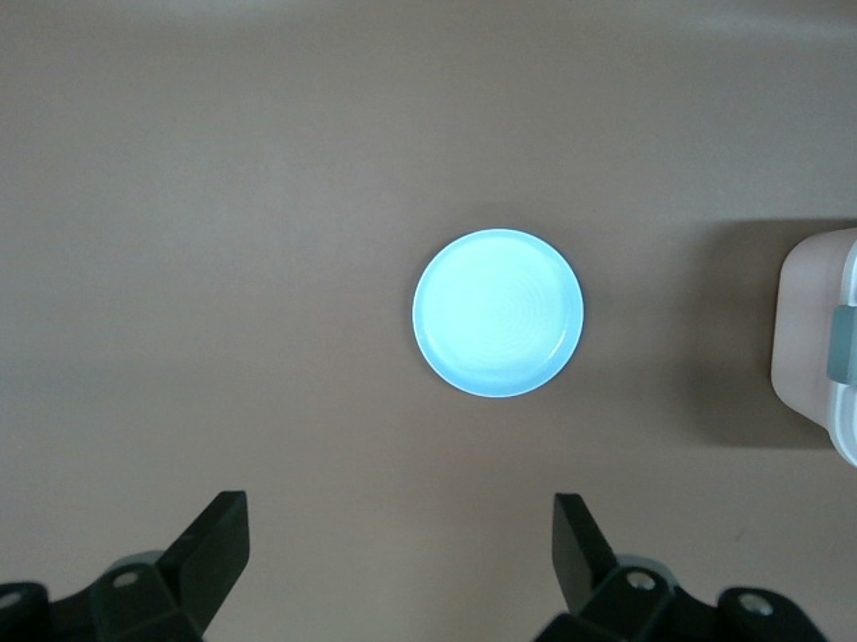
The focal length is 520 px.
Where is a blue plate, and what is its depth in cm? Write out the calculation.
Position in the image: (498, 313)
Opposite edges: (411, 313), (584, 313)
Span in the image = 584 - 411 = 173 px
Physical span: about 19.0 cm
Depth = focal length * physical span / span in the image = 520 * 19.0 / 173 = 57.1 cm
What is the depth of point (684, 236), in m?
0.566
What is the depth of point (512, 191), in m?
0.568
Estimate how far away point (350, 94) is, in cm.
56.1
